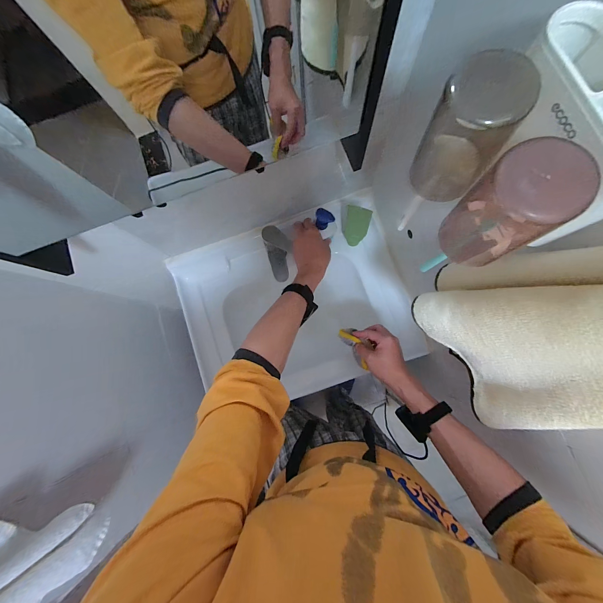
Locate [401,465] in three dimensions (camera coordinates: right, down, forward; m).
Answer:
(0.198, 0.326, 0.516)

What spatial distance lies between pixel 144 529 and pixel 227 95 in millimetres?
940

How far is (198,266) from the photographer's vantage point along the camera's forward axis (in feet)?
2.45

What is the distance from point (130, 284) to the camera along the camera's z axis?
2.871 feet

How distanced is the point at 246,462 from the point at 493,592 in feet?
0.80

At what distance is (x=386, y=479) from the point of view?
366 mm

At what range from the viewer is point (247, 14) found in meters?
0.67

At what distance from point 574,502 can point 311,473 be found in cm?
38.4

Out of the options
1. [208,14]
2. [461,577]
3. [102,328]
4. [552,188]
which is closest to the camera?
[552,188]

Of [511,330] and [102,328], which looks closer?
[511,330]

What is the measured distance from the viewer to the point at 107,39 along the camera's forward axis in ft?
1.41

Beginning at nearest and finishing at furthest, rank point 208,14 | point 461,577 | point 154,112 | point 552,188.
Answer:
point 552,188
point 461,577
point 154,112
point 208,14

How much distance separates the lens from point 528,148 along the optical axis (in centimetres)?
18.0

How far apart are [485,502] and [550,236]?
0.39m

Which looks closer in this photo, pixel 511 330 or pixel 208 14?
pixel 511 330

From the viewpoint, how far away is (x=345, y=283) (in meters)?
0.77

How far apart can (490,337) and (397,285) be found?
0.43 metres

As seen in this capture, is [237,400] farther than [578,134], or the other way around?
[237,400]

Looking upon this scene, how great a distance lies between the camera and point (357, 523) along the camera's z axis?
28.5 cm

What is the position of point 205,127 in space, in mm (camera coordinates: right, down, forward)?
(-186, -336, 504)

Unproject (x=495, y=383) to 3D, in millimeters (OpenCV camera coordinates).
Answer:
(264, 112, 353)

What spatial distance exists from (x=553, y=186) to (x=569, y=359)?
159 millimetres

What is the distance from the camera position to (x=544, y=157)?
178mm
